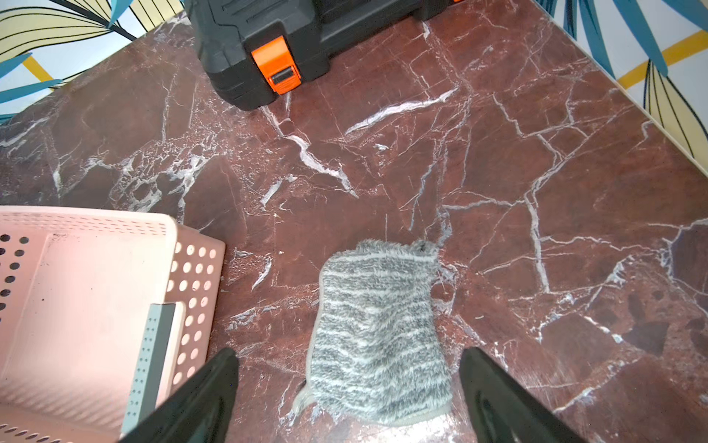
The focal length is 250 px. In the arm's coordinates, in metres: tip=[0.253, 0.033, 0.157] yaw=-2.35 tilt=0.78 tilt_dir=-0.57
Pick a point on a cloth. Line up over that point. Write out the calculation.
Cloth: pixel (377, 329)
Spot straight below the gripper: (374, 330)
Error right in the picture ≈ 0.001 m
Error up in the picture ≈ 0.001 m
Picture right, in the arm's axes = (cos(yaw), sin(yaw)) = (cos(-2.35), sin(-2.35)) = (-0.703, -0.711)
Picture up, in the arm's axes = (-sin(yaw), cos(yaw)) = (0.711, -0.703)
Move = error right * picture right + error up * picture up = 0.001 * (-0.703, -0.711) + 0.001 * (0.711, -0.703) = (0.000, -0.001) m
New position = tip + move = (0.253, 0.033) + (0.000, -0.001) = (0.253, 0.032) m
Length of the move = sqrt(0.000^2 + (-0.001)^2) = 0.001 m
Lined up already (within 0.02 m)? 0.001 < 0.02, so yes
